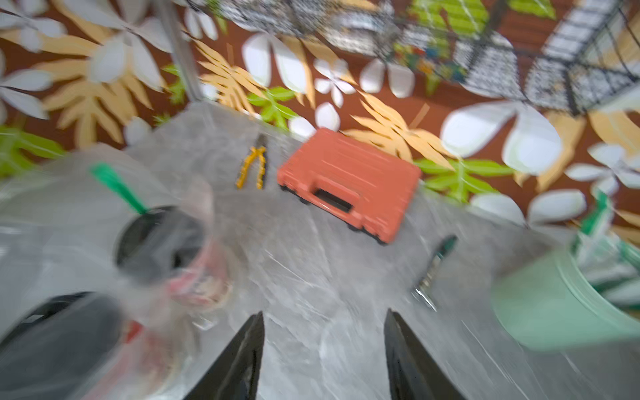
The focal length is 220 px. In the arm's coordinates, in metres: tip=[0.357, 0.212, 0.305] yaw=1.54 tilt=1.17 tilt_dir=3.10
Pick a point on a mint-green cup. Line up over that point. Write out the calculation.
Mint-green cup: at (550, 309)
Going straight down, the gripper lands at: (313, 381)
Error right in the picture ≈ 0.305 m
Error up in the picture ≈ 0.066 m
Picture right, in the arm's axes = (cos(yaw), sin(yaw)) = (cos(1.54), sin(1.54)) = (0.031, 1.000)
Picture up, in the arm's axes = (-sin(yaw), cos(yaw)) = (-1.000, 0.031)
Move = error right * picture right + error up * picture up = 0.305 * (0.031, 1.000) + 0.066 * (-1.000, 0.031) = (-0.057, 0.307) m
Target = tip + move = (0.357, 0.212) + (-0.057, 0.307) = (0.300, 0.519) m
Distance to move = sqrt((-0.057)^2 + 0.307^2) = 0.312 m
Lined up before the move (within 0.02 m)? 0.312 >= 0.02, so no
